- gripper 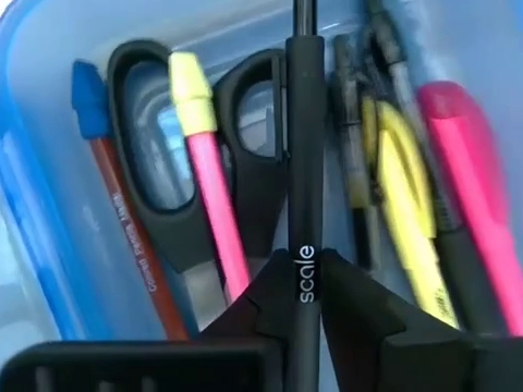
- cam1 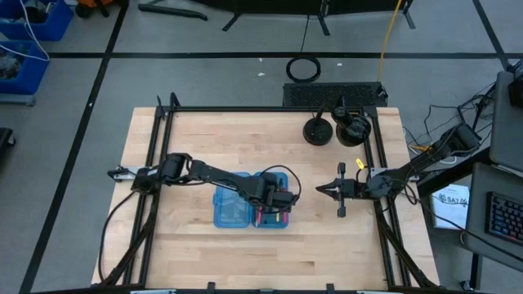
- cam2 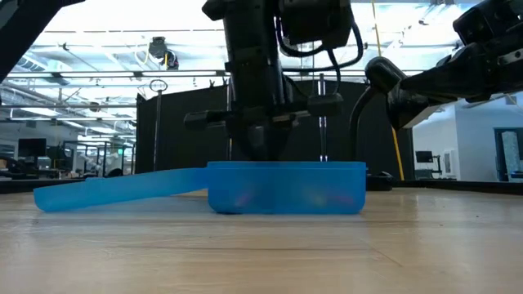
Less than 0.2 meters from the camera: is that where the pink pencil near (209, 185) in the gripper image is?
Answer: yes
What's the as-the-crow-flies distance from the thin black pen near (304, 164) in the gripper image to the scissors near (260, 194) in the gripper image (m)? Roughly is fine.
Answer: 0.02 meters
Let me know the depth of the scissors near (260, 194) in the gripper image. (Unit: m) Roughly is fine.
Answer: 0.11 meters
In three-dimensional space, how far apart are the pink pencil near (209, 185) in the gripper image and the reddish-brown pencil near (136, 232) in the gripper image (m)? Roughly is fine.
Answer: 0.03 meters
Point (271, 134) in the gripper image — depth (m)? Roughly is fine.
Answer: 0.12 meters
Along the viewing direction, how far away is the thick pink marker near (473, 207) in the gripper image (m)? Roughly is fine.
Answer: 0.11 meters
